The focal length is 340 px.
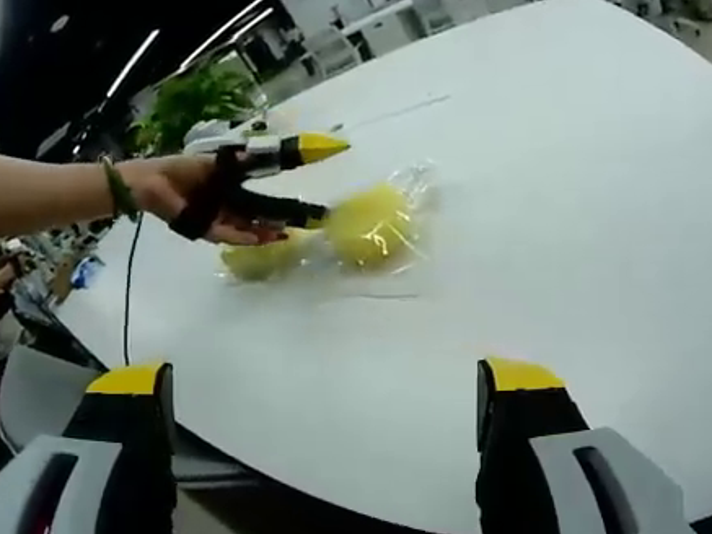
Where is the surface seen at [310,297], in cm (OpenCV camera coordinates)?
(-4.5, 3.0, 34.2)

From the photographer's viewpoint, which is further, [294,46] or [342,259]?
[294,46]

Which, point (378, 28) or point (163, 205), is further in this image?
point (378, 28)

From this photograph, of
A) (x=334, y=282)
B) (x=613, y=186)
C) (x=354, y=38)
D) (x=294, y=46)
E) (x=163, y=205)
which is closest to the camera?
(x=613, y=186)

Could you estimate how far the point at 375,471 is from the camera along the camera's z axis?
7.42 inches

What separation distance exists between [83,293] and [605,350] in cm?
130.9

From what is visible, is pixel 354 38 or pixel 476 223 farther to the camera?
pixel 354 38

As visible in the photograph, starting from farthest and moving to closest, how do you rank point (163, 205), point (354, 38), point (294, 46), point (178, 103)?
point (294, 46)
point (354, 38)
point (178, 103)
point (163, 205)

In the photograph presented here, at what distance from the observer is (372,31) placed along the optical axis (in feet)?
8.70

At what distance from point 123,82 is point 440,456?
6.23 metres

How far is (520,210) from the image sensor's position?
273mm

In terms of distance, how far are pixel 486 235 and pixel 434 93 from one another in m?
0.40

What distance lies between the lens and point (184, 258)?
605mm

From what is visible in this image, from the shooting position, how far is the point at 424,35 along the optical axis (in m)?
2.71

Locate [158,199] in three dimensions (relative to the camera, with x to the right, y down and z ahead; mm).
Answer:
(-182, -58, 277)

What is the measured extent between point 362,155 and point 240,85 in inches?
24.09

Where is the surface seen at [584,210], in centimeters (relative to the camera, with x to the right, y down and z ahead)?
(18.6, -3.7, 23.3)

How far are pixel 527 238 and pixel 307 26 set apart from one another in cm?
558.8

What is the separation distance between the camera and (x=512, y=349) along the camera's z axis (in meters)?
0.20

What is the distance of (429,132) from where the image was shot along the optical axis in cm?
45.4

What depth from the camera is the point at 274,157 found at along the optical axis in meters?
0.31

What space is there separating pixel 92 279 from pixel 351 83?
44.59 inches

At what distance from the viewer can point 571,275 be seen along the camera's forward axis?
0.21 m
